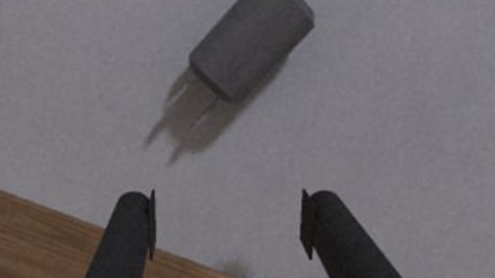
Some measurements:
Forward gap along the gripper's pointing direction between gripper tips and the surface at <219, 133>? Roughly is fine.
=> 4 centimeters
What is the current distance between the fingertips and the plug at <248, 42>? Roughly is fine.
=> 6 centimeters
